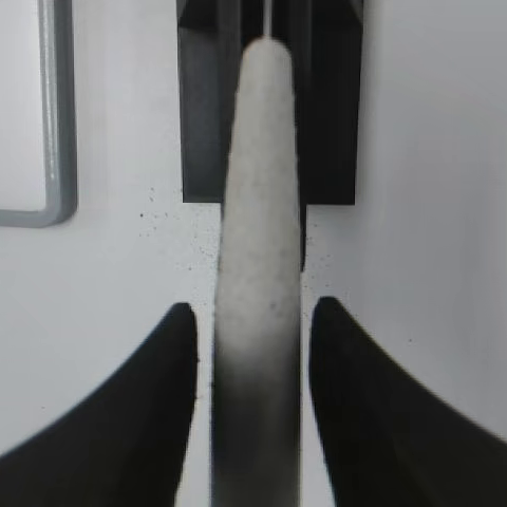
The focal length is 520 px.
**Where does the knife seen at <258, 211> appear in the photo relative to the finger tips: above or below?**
above

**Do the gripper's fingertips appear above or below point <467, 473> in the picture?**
above

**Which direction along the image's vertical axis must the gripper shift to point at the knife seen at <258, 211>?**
up

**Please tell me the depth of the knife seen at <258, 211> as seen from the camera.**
97 mm

